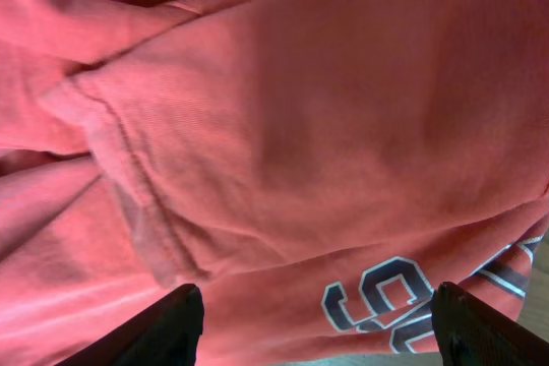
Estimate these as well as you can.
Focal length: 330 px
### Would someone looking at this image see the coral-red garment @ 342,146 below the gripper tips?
No.

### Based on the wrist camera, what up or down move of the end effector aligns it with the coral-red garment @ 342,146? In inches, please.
Up: 1 in.

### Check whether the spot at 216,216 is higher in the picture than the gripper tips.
Yes.

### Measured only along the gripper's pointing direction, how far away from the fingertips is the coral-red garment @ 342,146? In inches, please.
2 in.

